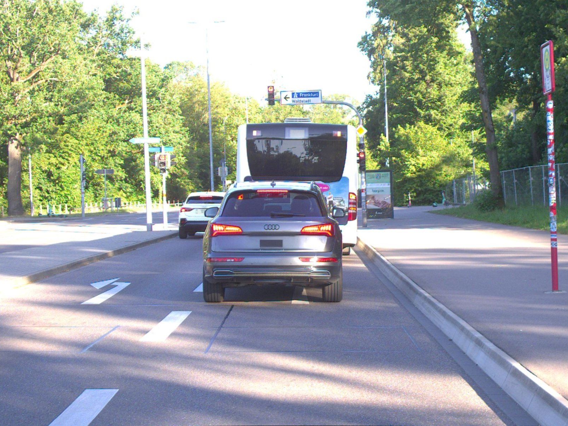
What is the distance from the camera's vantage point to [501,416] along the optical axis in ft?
27.3

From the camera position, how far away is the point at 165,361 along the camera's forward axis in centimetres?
1097

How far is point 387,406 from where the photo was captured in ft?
28.8

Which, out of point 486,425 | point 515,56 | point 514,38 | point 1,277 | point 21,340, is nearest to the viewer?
point 486,425

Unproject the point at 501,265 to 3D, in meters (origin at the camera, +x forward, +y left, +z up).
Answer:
(20.79, -3.73, -0.89)

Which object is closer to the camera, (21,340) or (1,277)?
(21,340)

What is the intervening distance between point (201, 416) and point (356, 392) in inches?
57.4

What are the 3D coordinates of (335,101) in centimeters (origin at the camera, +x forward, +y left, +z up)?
(5050, -215, 460)

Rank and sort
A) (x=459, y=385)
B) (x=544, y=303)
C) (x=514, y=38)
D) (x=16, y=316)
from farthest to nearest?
(x=514, y=38) > (x=16, y=316) > (x=544, y=303) > (x=459, y=385)

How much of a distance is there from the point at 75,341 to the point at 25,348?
71 cm

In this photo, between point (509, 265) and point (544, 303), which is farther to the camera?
point (509, 265)

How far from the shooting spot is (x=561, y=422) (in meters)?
7.68

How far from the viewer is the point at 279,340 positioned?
40.7 ft

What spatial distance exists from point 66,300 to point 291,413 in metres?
9.15

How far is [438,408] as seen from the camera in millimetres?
8647

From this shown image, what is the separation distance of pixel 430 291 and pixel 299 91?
114 ft

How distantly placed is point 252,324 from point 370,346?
2284mm

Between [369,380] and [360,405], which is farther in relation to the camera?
[369,380]

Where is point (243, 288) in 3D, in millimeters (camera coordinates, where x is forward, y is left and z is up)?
(16323, 544, -1010)

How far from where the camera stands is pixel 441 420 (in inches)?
324

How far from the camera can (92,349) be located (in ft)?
38.7

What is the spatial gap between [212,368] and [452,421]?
2.99 metres

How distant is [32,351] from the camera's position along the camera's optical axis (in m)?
11.6
